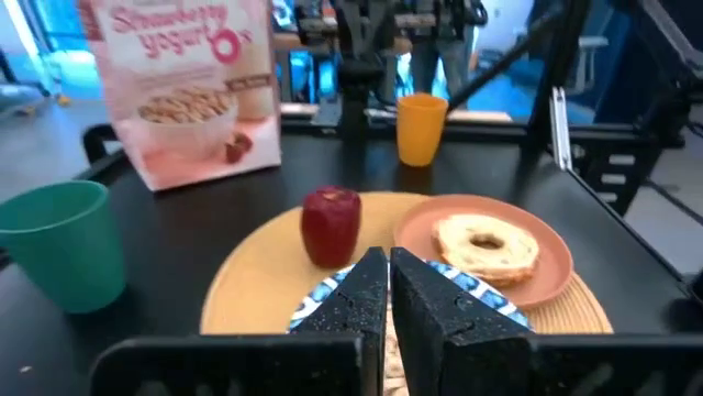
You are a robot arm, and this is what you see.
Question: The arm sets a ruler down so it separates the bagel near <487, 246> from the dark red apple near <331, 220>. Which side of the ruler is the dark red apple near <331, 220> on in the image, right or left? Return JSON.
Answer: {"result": "left"}

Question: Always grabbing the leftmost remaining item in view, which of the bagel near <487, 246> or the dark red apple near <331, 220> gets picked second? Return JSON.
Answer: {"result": "the bagel"}

